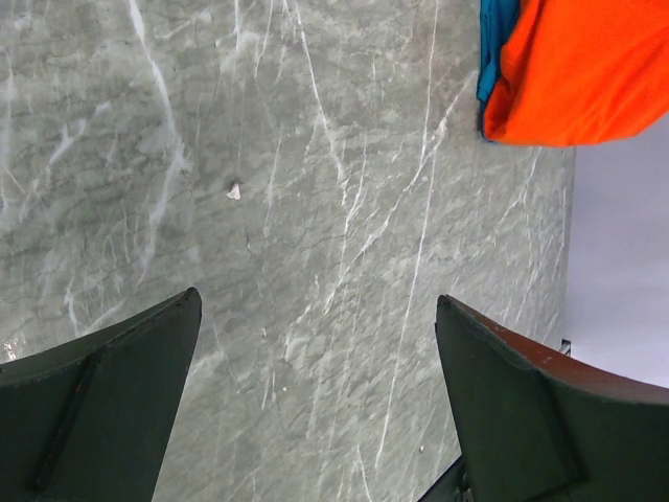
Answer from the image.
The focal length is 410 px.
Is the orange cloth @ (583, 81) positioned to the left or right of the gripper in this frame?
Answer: right
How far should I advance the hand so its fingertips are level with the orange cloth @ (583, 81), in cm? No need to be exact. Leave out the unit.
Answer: 34
